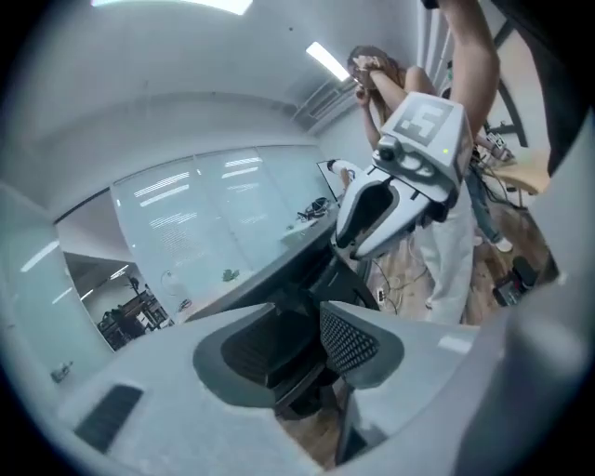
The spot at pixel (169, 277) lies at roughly 1.12 m from the camera.
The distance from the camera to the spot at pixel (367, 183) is 0.16 m.
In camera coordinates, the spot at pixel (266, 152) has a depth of 2.20 m.
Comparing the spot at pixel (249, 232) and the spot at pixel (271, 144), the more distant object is the spot at pixel (271, 144).
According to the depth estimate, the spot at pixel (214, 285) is 1.36 m from the camera.
